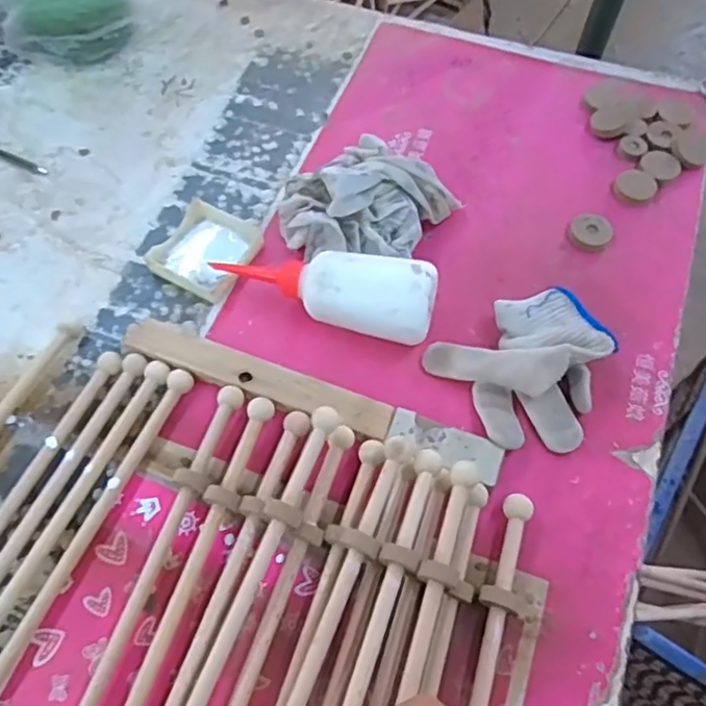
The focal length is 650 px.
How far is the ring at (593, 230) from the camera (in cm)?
56.6
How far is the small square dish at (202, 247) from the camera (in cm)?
55.5
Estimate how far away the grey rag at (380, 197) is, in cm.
54.9
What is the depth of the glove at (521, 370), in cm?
48.3
